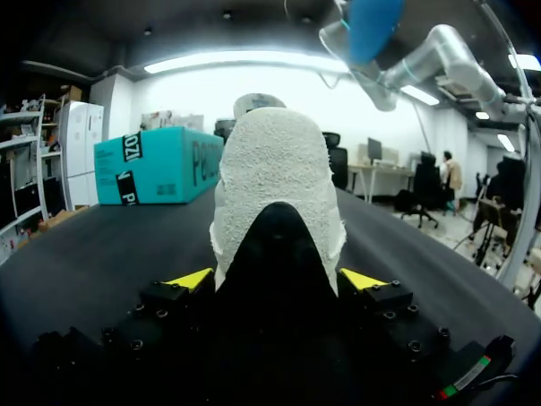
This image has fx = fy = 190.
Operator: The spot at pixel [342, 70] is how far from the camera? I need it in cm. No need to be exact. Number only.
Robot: 261
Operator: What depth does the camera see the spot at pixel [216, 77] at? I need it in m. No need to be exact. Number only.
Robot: 2.65
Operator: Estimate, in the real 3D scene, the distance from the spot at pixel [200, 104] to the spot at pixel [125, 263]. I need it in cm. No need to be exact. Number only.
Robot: 331
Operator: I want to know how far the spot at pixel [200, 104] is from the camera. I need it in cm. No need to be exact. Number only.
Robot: 275
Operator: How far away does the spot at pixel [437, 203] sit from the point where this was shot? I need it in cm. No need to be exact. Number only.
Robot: 250
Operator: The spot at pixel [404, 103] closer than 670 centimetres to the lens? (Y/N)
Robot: Y
